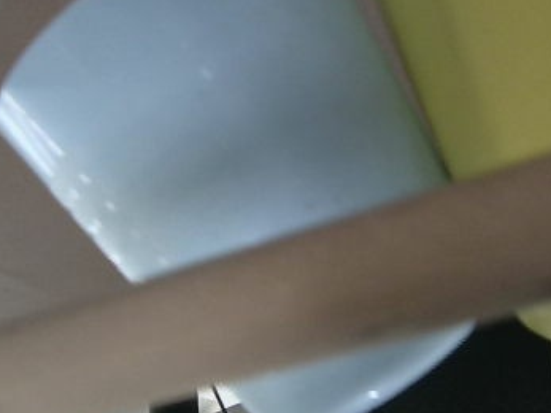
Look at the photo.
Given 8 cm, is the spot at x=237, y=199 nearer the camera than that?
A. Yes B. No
B
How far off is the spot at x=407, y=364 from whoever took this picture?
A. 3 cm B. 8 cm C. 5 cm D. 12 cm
D
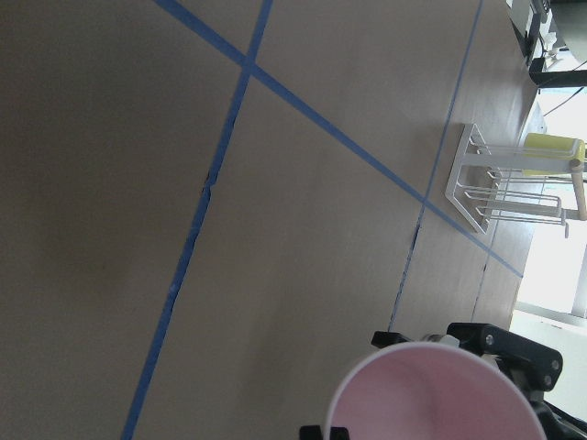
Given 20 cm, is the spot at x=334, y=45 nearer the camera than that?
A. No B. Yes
A
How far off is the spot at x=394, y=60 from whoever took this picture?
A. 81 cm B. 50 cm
B
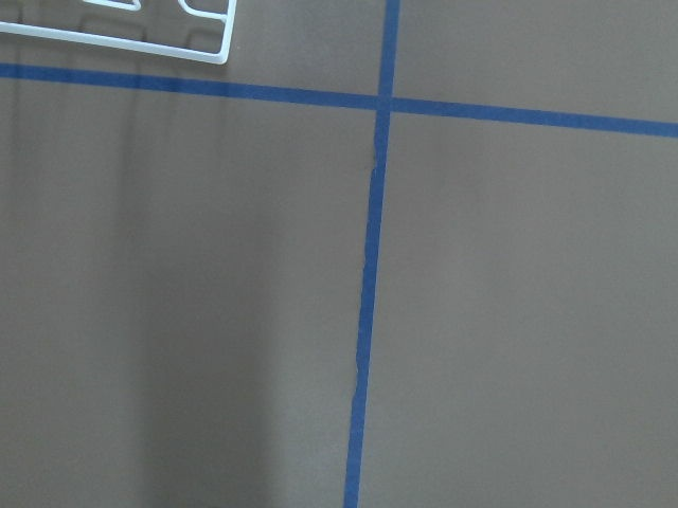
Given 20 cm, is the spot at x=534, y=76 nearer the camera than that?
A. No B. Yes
A
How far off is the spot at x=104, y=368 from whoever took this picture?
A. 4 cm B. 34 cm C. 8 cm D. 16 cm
B
